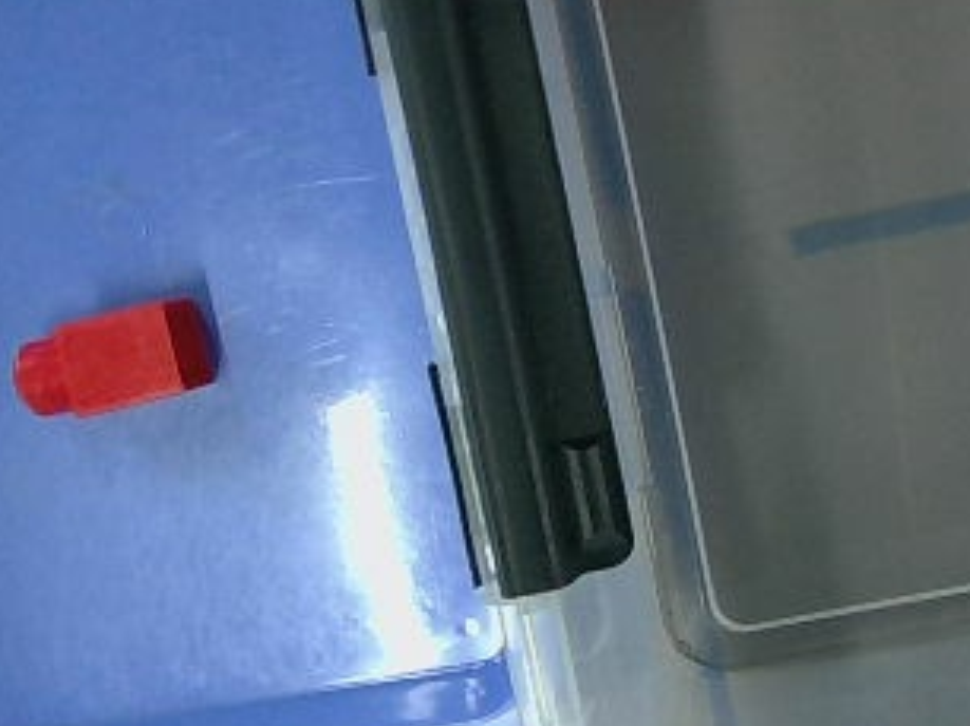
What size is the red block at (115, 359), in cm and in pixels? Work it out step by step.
Actual span ≈ 6.2 cm
Endpoints: (16, 385), (207, 337)
Span in the image = √((207 − 16)² + (385 − 337)²) = 197 px
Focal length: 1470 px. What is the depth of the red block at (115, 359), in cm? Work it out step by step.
Distance = focal length × actual span ÷ span in the image = 1470 × 6.2 ÷ 197 = 46.3 cm
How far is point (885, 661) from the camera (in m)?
0.504
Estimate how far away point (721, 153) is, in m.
0.497
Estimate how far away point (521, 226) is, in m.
0.331
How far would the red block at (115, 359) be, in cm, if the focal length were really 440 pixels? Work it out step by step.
Distance = focal length × actual span ÷ span in the image = 440 × 6.2 ÷ 197 = 13.8 cm
